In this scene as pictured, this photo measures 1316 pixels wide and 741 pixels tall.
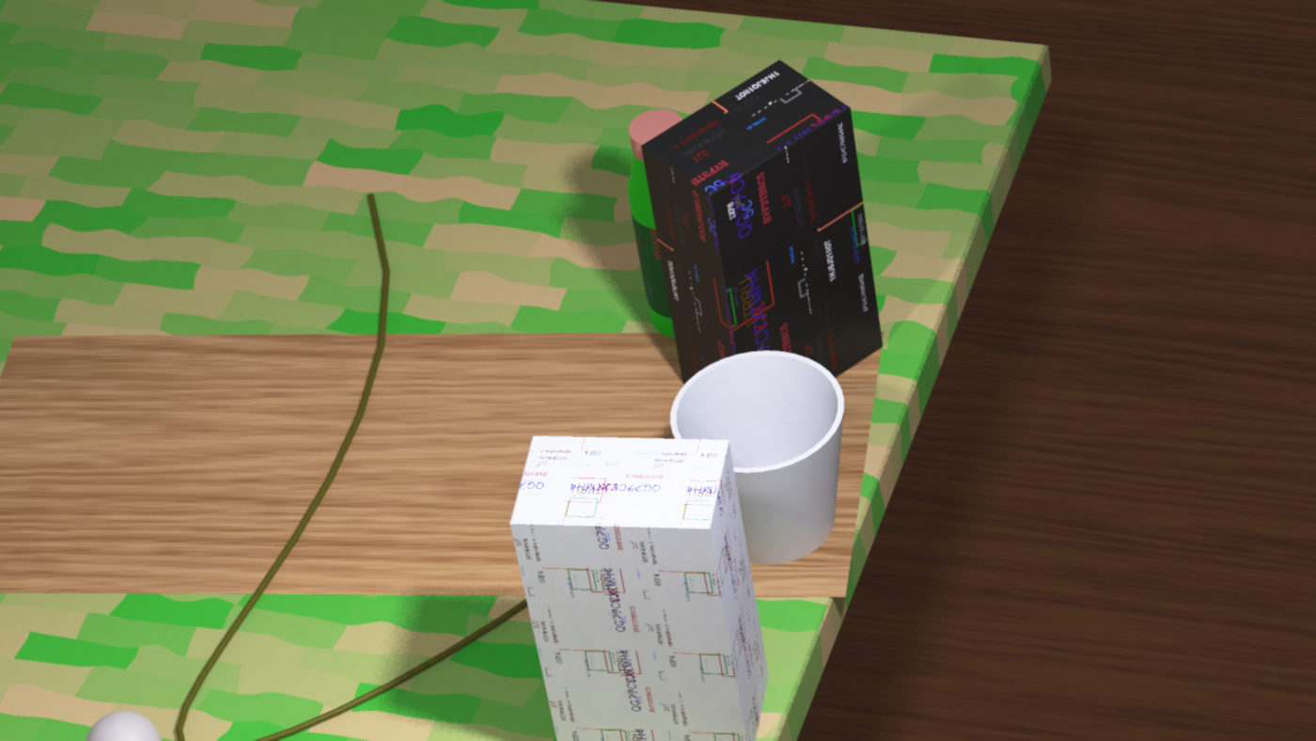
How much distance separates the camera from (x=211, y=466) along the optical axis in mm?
2577

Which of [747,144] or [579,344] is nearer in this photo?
[747,144]

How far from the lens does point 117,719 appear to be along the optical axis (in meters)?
2.39

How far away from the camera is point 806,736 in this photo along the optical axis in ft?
10.57

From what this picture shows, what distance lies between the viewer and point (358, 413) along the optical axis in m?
2.59

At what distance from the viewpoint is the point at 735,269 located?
2.46 meters

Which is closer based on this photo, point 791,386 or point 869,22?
point 791,386

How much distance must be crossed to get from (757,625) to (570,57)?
53.8 centimetres

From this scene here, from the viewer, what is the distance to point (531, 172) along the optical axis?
272.4 centimetres

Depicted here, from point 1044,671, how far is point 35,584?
935 millimetres

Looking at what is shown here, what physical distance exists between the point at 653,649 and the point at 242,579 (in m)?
0.29

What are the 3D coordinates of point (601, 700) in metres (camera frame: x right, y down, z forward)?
(-0.029, 0.165, 2.349)

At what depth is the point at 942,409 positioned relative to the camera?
3440 mm

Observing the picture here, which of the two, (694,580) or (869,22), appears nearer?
(694,580)

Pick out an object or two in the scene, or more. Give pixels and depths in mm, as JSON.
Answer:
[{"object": "cup", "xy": [772, 445], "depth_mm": 2495}]

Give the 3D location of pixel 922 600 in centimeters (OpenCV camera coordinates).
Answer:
(18.6, 16.2, 330.1)

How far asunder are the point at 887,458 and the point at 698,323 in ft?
0.41

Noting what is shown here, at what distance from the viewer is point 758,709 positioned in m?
2.38
